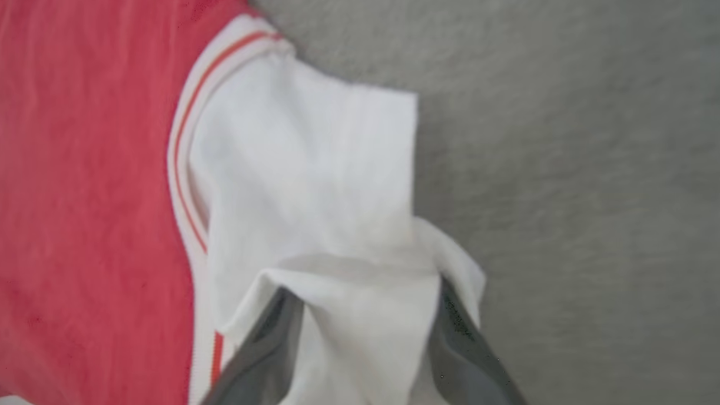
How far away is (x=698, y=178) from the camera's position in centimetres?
8.6

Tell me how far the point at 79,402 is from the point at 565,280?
21.7cm

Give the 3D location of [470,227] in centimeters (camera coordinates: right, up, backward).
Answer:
(3.1, -0.7, -10.5)

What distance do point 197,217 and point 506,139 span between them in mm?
111

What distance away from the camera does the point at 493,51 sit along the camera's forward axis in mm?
106

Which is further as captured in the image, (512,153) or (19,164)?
(19,164)

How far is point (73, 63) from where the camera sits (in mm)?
182

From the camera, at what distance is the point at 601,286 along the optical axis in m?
0.09

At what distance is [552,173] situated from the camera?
9.8 cm

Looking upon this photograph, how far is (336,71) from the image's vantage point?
0.12 meters

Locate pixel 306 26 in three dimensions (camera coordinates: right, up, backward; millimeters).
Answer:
(-18, 59, -131)

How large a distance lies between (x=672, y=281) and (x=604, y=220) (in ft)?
0.07

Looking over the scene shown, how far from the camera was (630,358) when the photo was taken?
0.09 m

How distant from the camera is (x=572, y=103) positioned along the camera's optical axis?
0.10 m

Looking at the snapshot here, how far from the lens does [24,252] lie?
0.19 metres

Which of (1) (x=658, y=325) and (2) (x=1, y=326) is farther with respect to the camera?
(2) (x=1, y=326)

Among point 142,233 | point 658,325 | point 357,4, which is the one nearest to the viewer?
point 658,325

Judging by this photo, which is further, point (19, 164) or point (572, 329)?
point (19, 164)

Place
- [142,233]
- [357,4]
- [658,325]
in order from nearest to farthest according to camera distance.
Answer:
[658,325] → [357,4] → [142,233]

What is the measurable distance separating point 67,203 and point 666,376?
242 millimetres

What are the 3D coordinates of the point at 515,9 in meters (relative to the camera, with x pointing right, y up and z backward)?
(0.042, 0.052, -0.105)

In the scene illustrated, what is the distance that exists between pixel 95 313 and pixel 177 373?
0.06m
